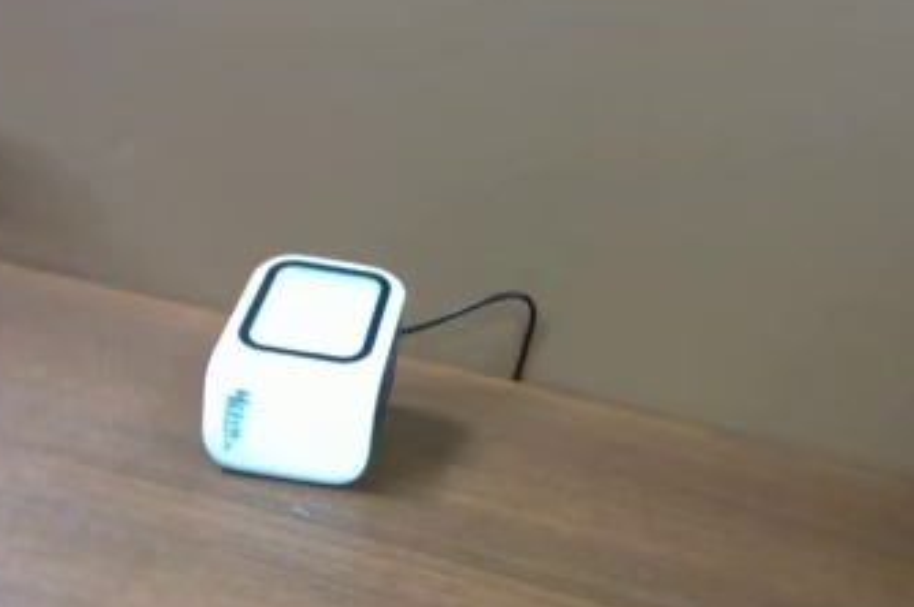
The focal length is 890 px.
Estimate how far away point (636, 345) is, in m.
0.617
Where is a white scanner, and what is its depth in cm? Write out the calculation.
Pixel: (302, 367)
Opposite edges: (212, 354), (390, 381)
Size in the image = √((390 - 212)² + (381 - 354)²) = 180 px
True size ≈ 9.4 cm
Distance from the camera = focal length · true size / size in the image = 890 · 9.4 / 180 = 46.5 cm
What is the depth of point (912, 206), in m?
0.544
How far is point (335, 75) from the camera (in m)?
0.579
